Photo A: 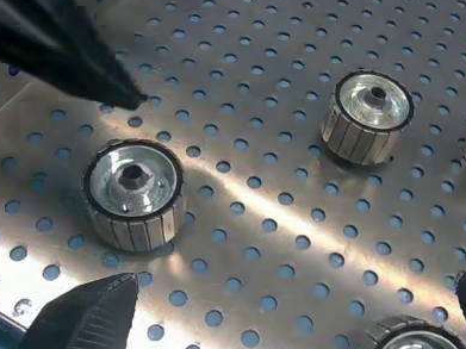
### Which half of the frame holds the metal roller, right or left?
Left.

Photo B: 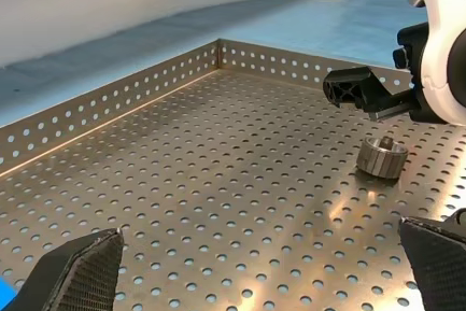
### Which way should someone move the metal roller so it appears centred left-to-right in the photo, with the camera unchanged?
Left.

